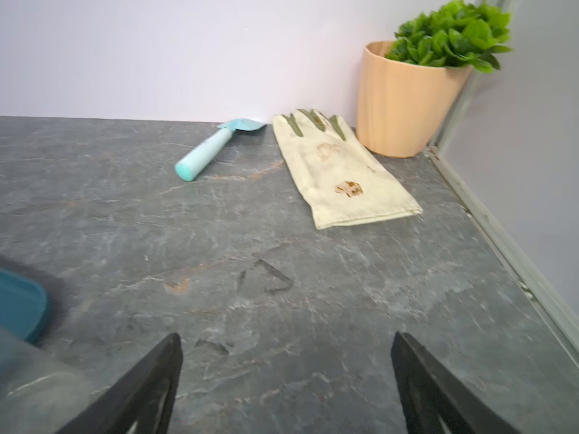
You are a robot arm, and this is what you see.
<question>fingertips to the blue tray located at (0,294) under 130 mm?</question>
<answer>no</answer>
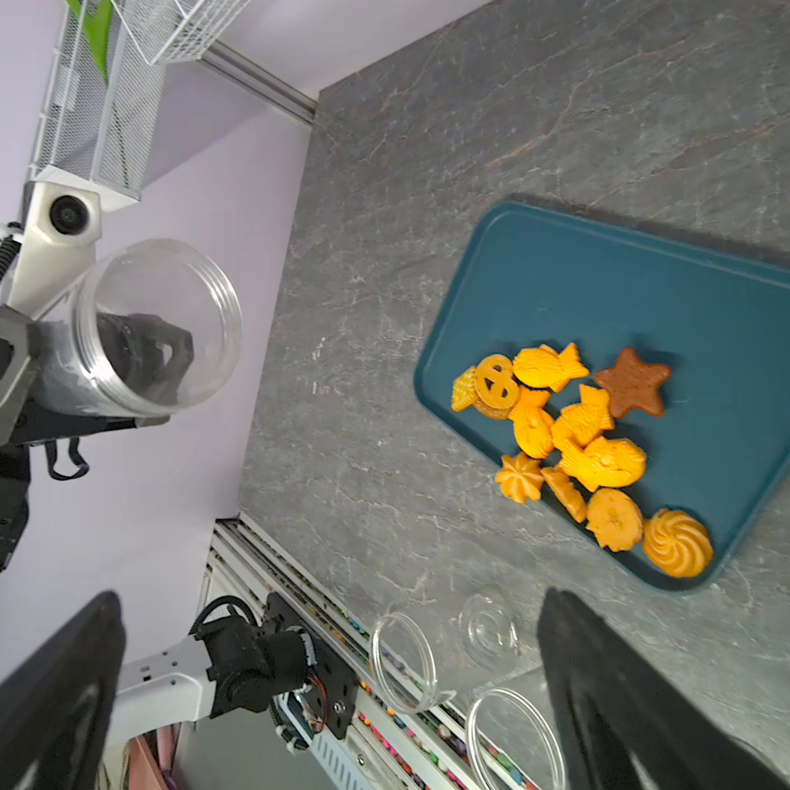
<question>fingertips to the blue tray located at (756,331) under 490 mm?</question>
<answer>yes</answer>
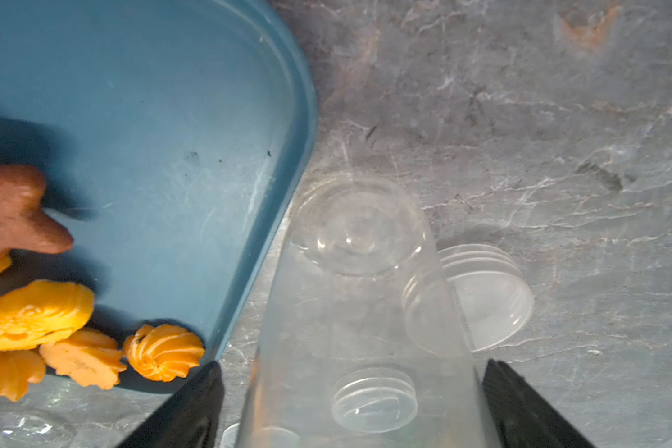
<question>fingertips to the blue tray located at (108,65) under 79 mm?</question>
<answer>no</answer>
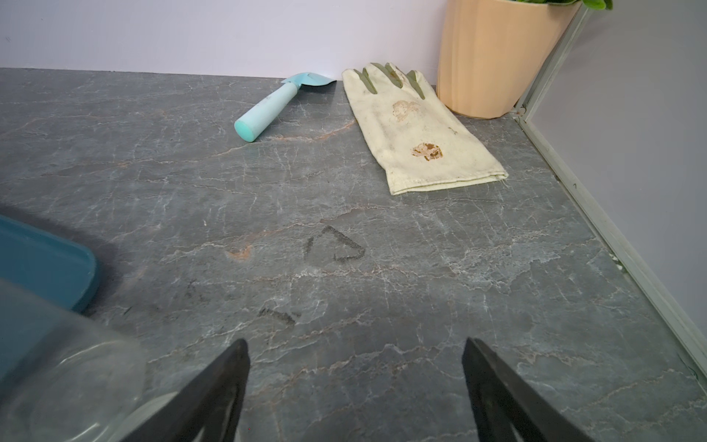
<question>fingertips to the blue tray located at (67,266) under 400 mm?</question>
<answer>yes</answer>
